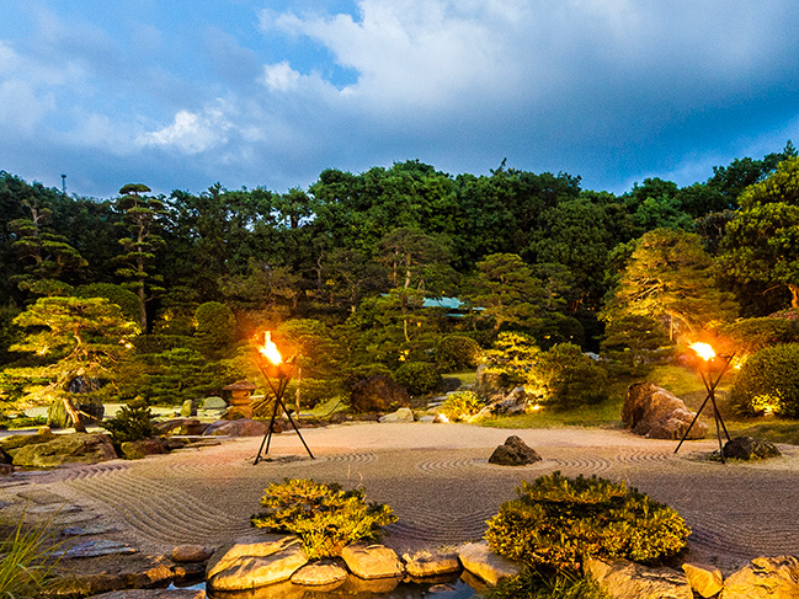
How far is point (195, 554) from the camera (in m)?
4.60
